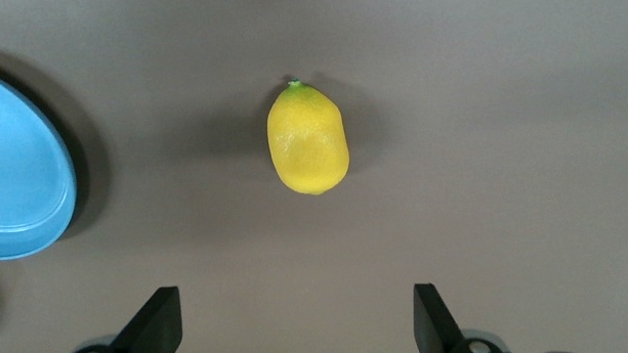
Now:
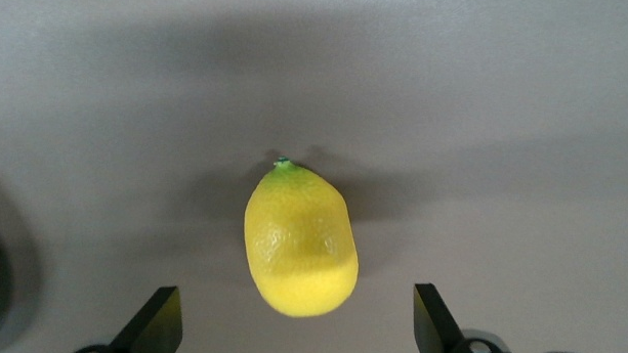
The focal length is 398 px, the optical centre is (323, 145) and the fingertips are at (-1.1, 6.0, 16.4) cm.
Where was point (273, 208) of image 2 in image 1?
[289, 112]
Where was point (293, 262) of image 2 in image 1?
[303, 151]
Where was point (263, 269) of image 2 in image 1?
[282, 156]
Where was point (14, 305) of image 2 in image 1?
[91, 196]
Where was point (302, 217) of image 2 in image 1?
[310, 118]
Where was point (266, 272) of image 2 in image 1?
[284, 158]
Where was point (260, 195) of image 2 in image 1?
[279, 105]
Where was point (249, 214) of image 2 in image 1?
[271, 118]
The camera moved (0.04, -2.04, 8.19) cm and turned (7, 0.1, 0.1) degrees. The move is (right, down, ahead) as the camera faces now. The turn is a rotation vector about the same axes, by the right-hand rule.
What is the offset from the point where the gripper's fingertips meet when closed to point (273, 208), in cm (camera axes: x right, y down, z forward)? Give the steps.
In image 1: (289, 112)
Lens distortion: small
Without the rotation = (289, 112) rotated by (-7, -0.1, -0.1) degrees = (288, 161)
Disparity in y = 161 - 208 = -47 px
Pixels from centre = 161 - 145 = 16 px
Depth = (focal length * move down - pixels from centre * move ahead) / disparity = (398 * (-2.04) - 16 * 8.19) / (-47) = (-811.92 - 131.04) / (-47) = -942.96 / (-47) = 20.1 cm
Right of the camera = (x - centre x) * depth / focal length = (273 - 323) * 20.1 / 398 = -2.5 cm
Down from the camera = (y - centre y) * depth / focal length = (208 - 145) * 20.1 / 398 = 3.2 cm
Offset = (right, down, depth) - fingertips = (-2.5, 3.2, 20.1) - (-1.1, 6.0, 16.4) = (-1.4, -2.8, 3.7) cm
Between the fingers? no
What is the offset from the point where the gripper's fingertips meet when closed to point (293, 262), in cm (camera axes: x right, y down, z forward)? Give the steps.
In image 1: (303, 151)
Lens distortion: small
Without the rotation = (303, 151) rotated by (-7, -0.1, -0.1) degrees = (302, 200)
Disparity in y = 200 - 262 = -62 px
Pixels from centre = 200 - 145 = 55 px
Depth = (focal length * move down - pixels from centre * move ahead) / disparity = (398 * (-2.04) - 55 * 8.19) / (-62) = (-811.92 - 450.45) / (-62) = -1262.37 / (-62) = 20.4 cm
Right of the camera = (x - centre x) * depth / focal length = (293 - 323) * 20.4 / 398 = -1.5 cm
Down from the camera = (y - centre y) * depth / focal length = (262 - 145) * 20.4 / 398 = 6.0 cm
Offset = (right, down, depth) - fingertips = (-1.5, 6.0, 20.4) - (-1.1, 6.0, 16.4) = (-0.4, 0.0, 4.0) cm
Between the fingers? no
